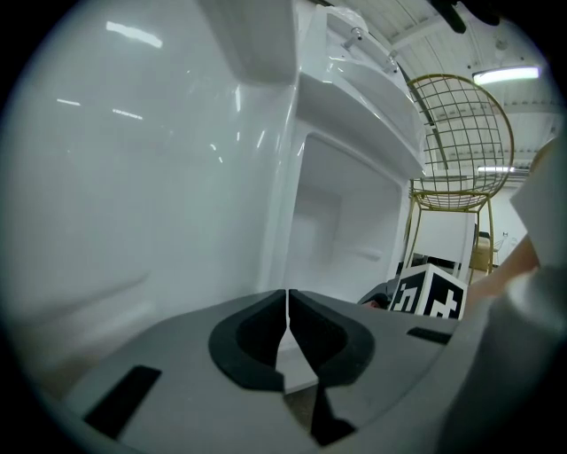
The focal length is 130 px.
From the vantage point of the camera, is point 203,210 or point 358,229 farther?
point 358,229

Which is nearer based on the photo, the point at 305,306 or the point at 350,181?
the point at 305,306

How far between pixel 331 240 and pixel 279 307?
29.7cm

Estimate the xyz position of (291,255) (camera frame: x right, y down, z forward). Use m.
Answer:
(0.017, 0.076, 0.326)

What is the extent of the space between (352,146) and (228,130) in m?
0.162

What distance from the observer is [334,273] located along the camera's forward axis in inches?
13.89

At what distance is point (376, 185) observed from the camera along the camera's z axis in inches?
10.07

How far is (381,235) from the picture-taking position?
25.0 cm

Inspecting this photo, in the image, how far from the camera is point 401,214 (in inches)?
8.67

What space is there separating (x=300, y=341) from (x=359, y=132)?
0.243m

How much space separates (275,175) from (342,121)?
0.434 feet

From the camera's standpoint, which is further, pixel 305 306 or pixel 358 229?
pixel 358 229

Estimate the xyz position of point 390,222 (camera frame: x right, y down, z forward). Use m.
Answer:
(0.216, -0.007, 0.234)

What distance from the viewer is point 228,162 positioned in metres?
0.072

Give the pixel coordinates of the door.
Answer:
(134, 177)

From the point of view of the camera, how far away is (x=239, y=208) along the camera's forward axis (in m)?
0.080

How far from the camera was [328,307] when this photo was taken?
7.5 centimetres

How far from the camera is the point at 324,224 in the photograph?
0.346 m
